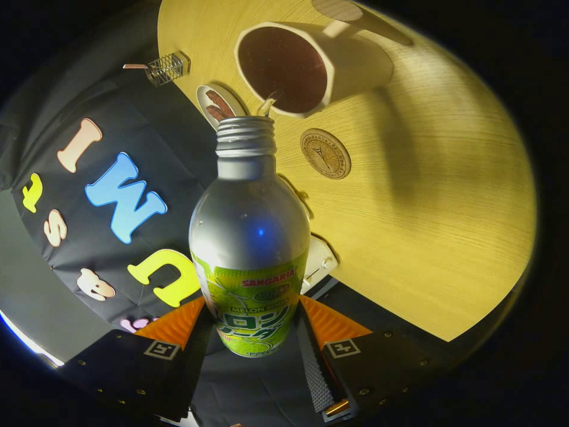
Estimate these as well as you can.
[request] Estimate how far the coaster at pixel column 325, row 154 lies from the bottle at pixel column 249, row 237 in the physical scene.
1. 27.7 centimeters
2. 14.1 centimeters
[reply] 1
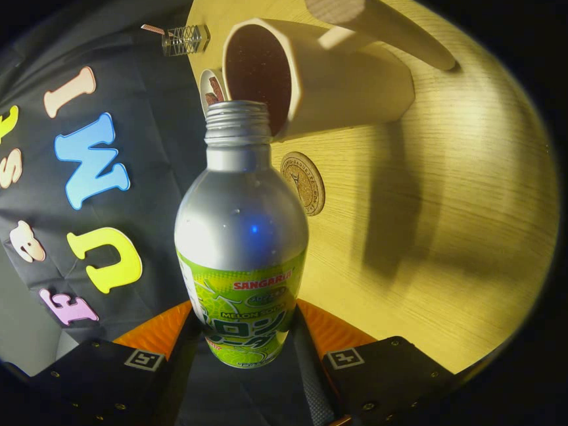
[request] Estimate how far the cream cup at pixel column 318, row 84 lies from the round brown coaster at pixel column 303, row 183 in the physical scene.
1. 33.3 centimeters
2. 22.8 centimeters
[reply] 2
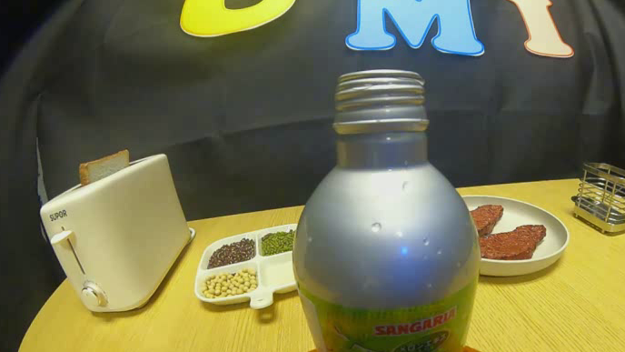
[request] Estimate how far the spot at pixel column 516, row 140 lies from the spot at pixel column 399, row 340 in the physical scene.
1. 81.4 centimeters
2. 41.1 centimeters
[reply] 1
